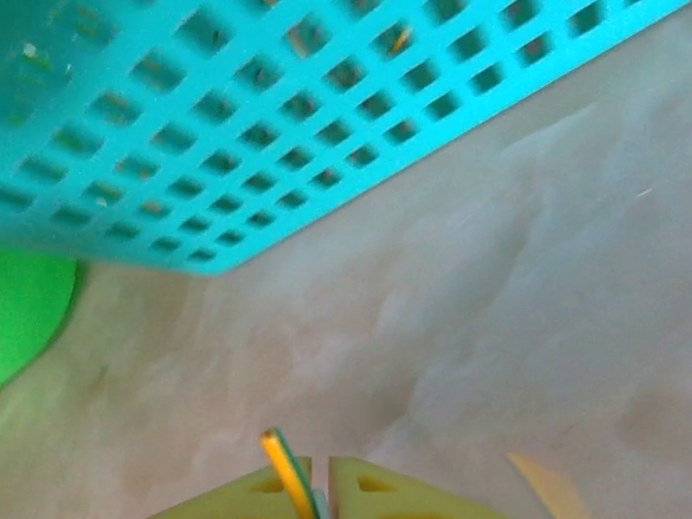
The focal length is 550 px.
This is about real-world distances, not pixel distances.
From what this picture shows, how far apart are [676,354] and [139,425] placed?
5.67 inches

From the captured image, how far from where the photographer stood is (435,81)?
0.373 feet

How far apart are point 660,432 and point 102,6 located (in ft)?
0.36

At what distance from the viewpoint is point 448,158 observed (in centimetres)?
14.3

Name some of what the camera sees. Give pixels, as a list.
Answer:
- yellow-green wire [286, 464]

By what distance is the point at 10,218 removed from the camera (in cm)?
10.5

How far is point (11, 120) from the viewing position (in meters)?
0.08

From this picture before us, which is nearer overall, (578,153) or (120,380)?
(578,153)

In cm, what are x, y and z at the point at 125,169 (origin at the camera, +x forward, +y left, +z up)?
(10.6, 4.3, 1.8)

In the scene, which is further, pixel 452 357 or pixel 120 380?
pixel 120 380

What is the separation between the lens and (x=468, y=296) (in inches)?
4.86

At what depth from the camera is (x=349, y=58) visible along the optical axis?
0.10 metres

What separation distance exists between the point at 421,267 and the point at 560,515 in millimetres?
60

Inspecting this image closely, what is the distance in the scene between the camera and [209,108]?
101 mm

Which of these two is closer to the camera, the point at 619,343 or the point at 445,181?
the point at 619,343

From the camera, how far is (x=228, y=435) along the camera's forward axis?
0.14m

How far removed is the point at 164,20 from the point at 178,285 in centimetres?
11.9

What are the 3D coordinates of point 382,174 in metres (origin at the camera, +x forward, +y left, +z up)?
(0.141, -0.009, 0.022)
